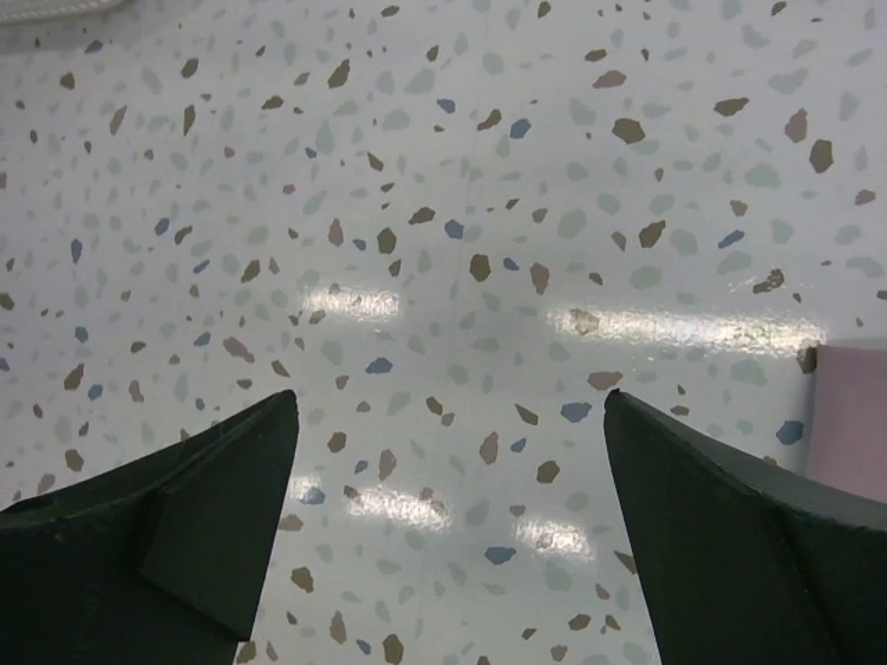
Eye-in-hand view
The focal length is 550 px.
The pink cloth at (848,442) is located 240 mm from the end effector's fingertips.
